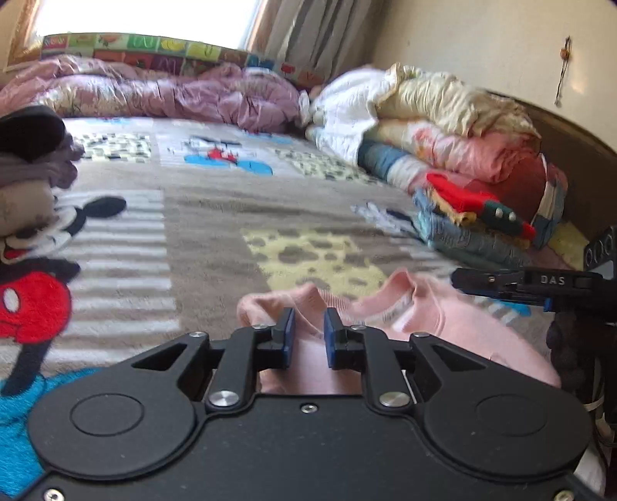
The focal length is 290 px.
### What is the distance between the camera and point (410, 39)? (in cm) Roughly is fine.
roughly 141 cm

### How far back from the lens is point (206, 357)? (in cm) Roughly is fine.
roughly 8 cm

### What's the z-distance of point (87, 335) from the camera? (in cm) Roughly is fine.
roughly 13 cm

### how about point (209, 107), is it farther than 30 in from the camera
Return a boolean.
true

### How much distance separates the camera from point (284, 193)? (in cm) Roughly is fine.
roughly 46 cm

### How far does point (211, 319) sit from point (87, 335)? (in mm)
roughly 86 mm

